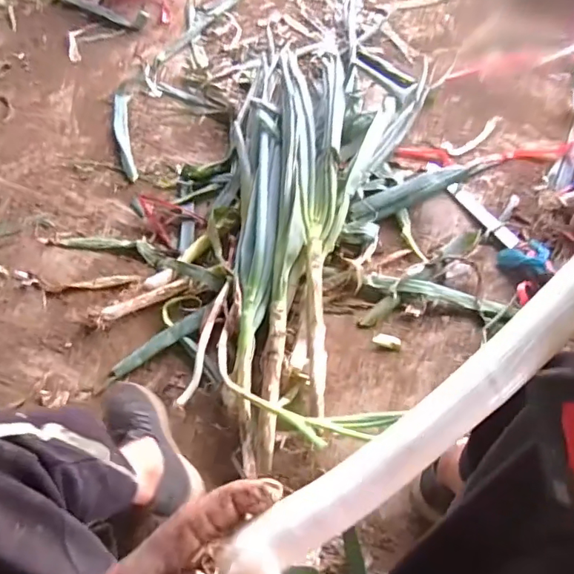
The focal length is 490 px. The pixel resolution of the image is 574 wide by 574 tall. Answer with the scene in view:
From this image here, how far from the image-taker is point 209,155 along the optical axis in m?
1.162

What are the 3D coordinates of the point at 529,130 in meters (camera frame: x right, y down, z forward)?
(0.562, -0.361, 1.123)

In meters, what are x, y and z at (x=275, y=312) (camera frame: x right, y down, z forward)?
(-0.020, 0.044, 0.839)

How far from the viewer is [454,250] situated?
95.4 cm

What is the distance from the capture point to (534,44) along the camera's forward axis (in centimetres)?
129.6

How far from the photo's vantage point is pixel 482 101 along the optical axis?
119.8 cm

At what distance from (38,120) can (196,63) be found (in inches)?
17.84

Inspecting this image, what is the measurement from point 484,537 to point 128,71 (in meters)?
1.440

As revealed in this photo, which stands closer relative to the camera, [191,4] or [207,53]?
[207,53]

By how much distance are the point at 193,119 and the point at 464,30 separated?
0.817 m

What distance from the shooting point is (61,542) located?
0.376 metres

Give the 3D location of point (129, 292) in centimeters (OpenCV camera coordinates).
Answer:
(-30.5, 1.1, 93.8)

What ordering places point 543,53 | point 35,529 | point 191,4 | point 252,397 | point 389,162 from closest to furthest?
point 35,529 < point 252,397 < point 389,162 < point 543,53 < point 191,4

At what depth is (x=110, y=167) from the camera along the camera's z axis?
1.173 meters

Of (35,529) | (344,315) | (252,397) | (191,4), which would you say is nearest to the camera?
(35,529)

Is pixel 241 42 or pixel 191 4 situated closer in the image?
pixel 241 42

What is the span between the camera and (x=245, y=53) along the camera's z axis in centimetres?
135.5

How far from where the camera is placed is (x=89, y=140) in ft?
4.078

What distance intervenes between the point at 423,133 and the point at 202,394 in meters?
0.801

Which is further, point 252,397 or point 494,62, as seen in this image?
point 494,62

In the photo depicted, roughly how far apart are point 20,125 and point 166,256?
0.651 m

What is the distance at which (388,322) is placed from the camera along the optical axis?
90.0 cm

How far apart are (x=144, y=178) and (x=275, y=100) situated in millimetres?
352
